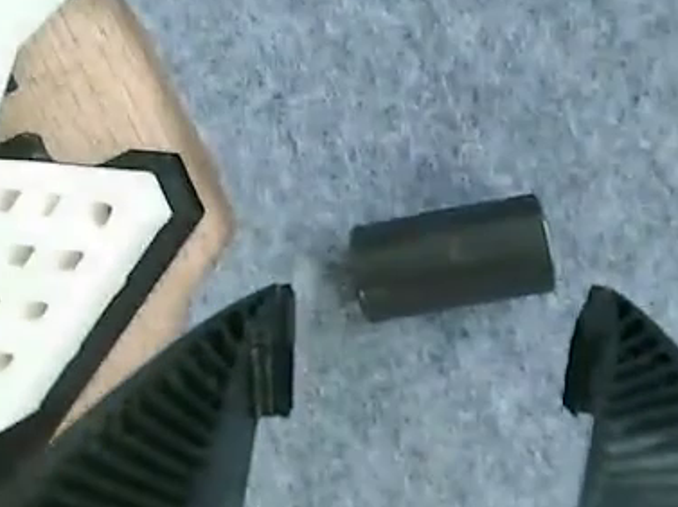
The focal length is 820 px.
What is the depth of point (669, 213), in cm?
14.9
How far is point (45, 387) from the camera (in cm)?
14.7
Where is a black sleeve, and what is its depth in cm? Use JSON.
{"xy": [454, 254], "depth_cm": 13.8}
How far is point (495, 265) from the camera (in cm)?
13.8
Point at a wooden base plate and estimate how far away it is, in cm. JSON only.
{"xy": [123, 117], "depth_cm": 16.1}
